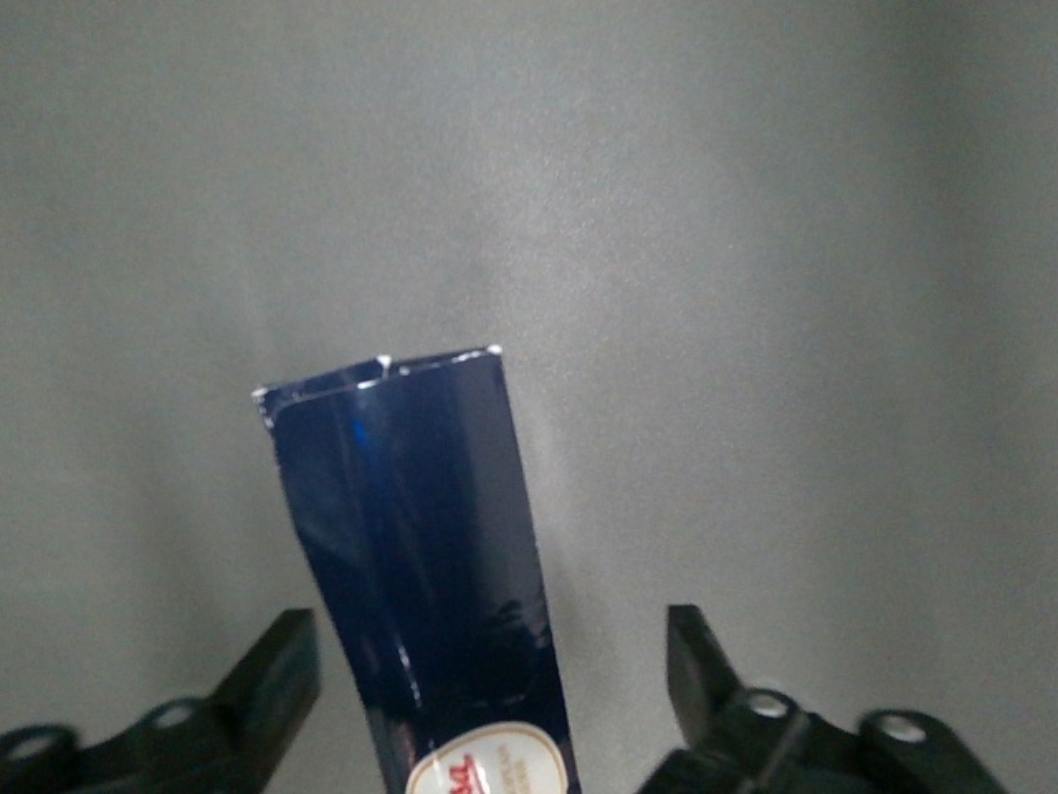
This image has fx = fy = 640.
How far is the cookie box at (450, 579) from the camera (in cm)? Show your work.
Physical size ≈ 4.9 cm
Edges: (326, 602), (539, 563)
Size in the image = sqrt((539 - 326)^2 + (602 - 563)^2) = 217 px
Distance from the camera = focal length * physical size / size in the image = 640 * 4.9 / 217 = 14.5 cm
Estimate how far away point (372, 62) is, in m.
0.23
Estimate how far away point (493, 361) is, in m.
0.16
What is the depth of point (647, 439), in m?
0.25
